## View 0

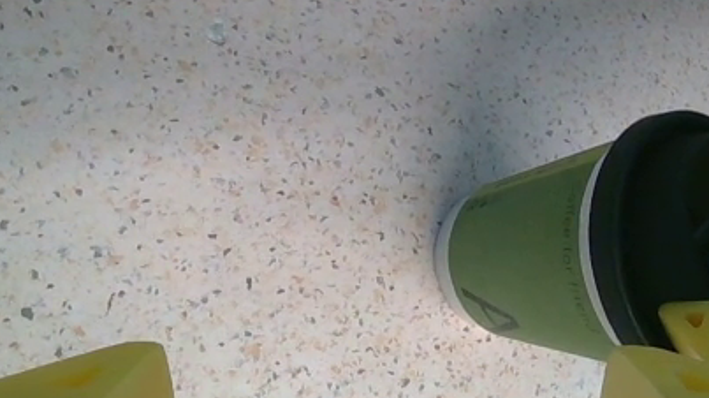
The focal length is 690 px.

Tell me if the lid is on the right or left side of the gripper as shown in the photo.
Right.

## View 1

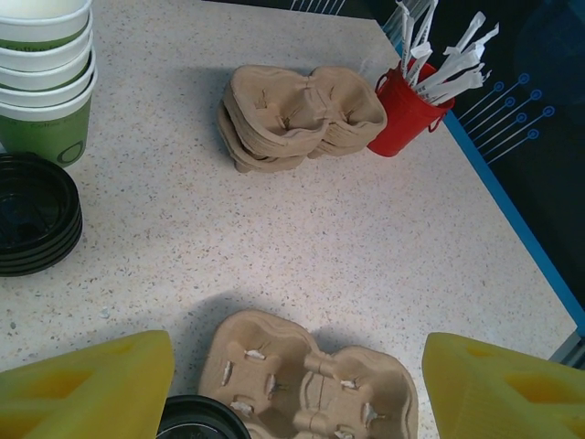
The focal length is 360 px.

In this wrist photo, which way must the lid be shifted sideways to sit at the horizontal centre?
Right.

